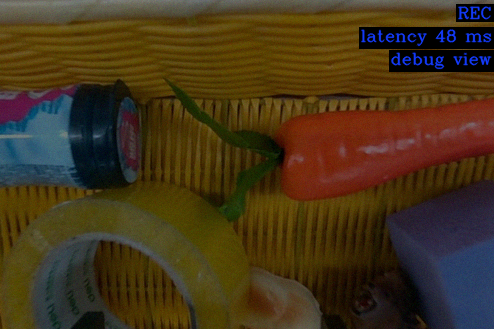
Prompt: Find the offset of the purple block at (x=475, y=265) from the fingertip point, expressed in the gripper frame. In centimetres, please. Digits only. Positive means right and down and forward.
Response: +10.9, -2.9, -1.0

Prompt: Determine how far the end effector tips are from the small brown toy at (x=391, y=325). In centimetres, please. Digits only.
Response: 9.4

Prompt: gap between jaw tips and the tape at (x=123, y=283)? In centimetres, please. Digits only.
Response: 7.8

